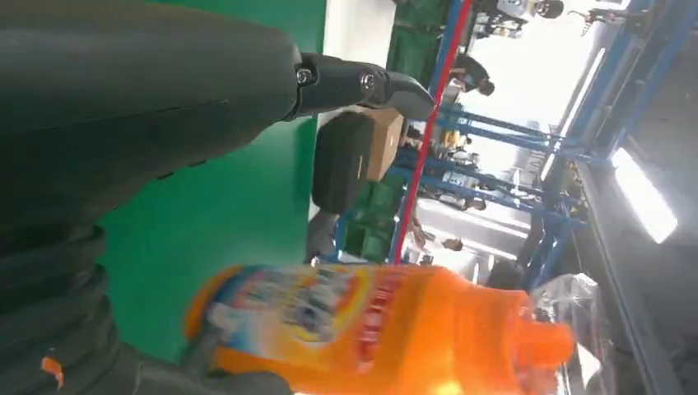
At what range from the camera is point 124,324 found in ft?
1.553

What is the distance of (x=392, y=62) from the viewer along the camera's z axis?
99.62 inches

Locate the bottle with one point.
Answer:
(370,329)

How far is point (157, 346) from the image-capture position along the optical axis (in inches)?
21.88
